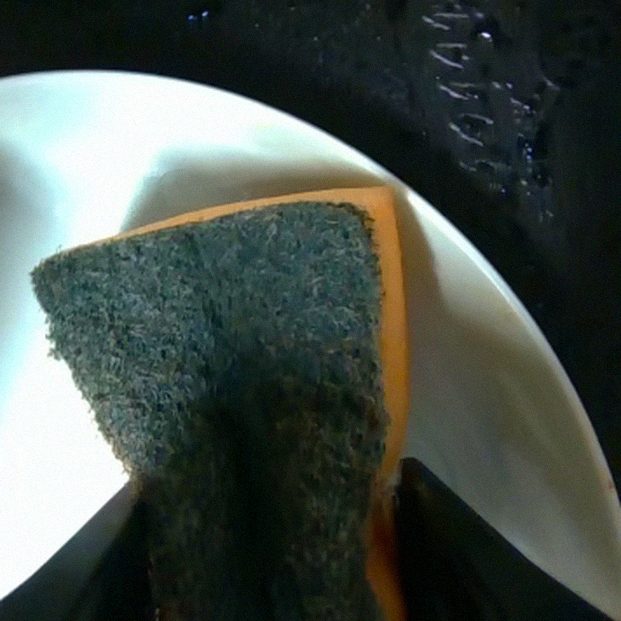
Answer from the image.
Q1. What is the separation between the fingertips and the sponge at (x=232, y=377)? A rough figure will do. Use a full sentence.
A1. The gap between the jaw tips and the sponge at (x=232, y=377) is about 27 mm.

